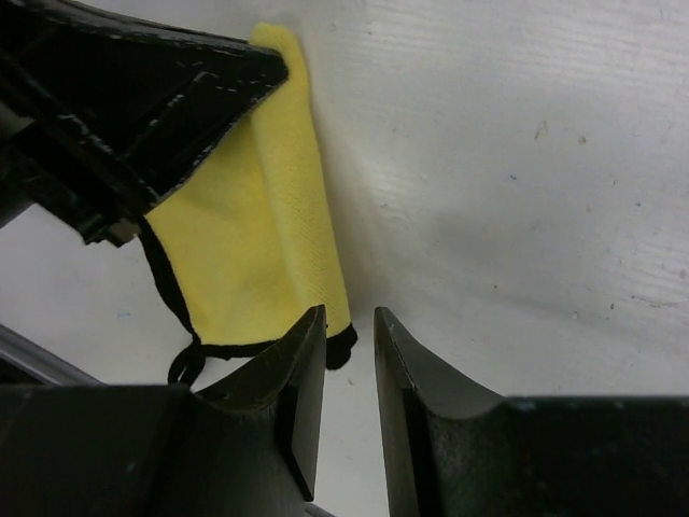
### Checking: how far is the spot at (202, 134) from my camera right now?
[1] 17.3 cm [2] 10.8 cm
[1] 17.3 cm

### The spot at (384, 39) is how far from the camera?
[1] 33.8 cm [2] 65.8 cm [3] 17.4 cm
[3] 17.4 cm

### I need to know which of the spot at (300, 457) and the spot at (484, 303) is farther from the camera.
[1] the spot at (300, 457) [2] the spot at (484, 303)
[2] the spot at (484, 303)

